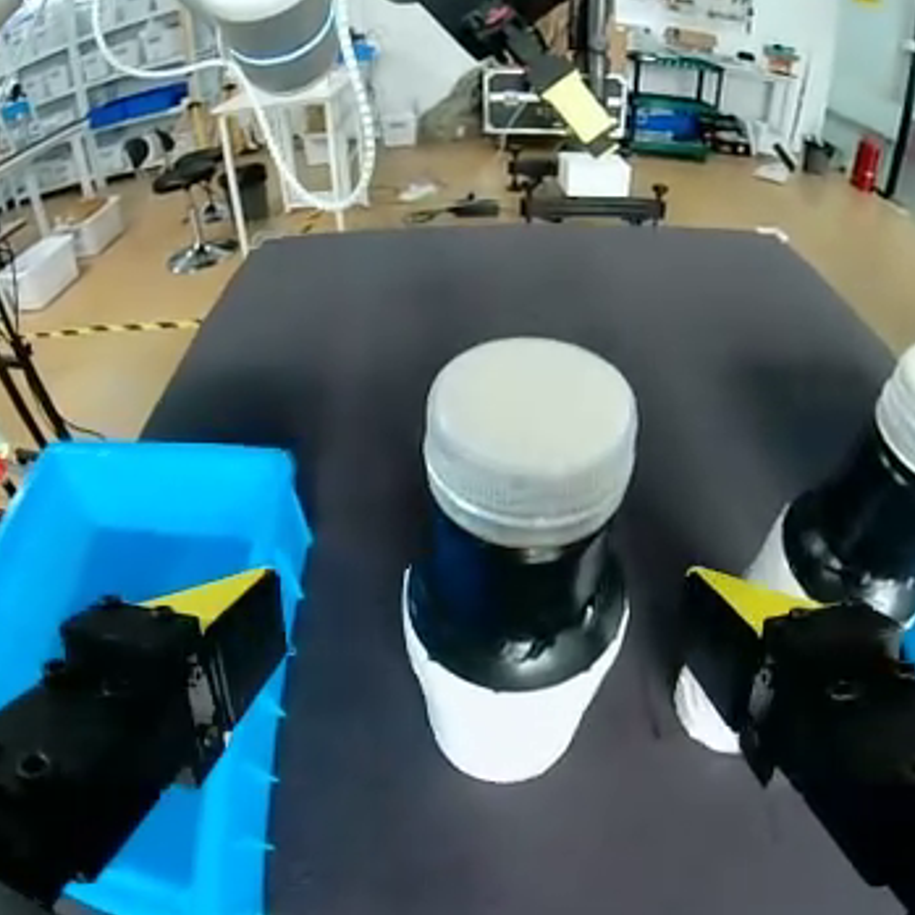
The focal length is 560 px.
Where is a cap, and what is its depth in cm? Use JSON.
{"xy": [528, 447], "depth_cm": 9.2}
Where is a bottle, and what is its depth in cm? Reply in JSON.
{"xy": [517, 609], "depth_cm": 10.9}
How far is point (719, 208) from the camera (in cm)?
281.9
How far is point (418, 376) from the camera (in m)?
0.424
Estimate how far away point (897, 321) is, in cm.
202.0
